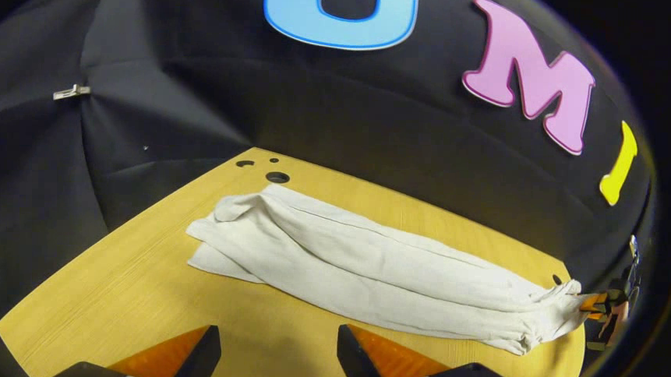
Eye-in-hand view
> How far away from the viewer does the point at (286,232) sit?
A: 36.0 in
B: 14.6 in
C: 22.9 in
B
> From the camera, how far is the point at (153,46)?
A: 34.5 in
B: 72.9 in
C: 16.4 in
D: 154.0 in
C
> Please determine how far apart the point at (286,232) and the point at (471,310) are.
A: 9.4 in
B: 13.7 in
B
